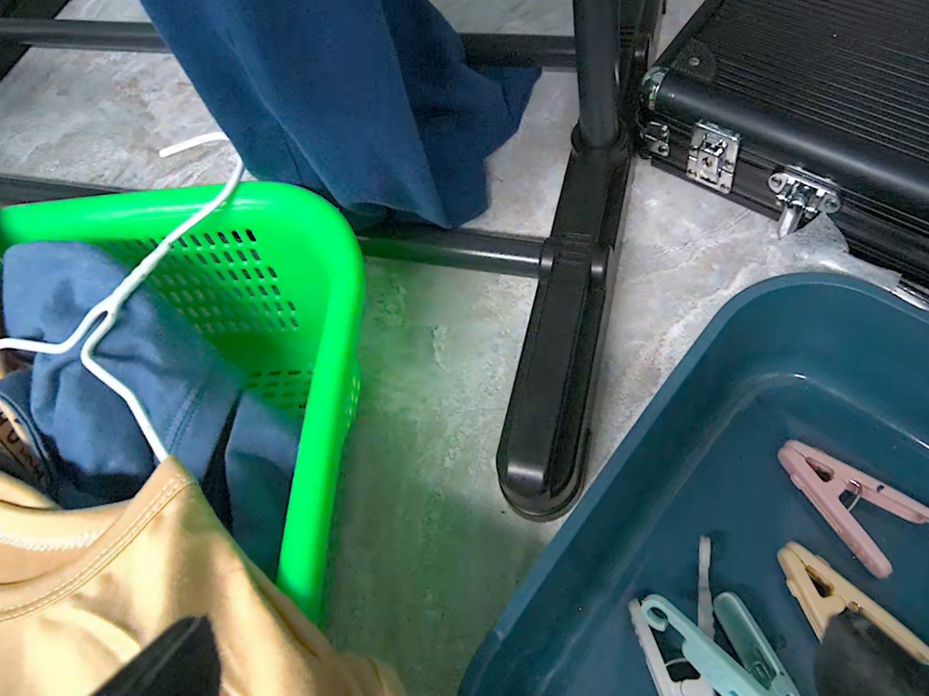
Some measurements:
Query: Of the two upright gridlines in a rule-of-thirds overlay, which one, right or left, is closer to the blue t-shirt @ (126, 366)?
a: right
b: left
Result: b
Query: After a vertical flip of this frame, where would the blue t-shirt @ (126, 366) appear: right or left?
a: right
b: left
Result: b
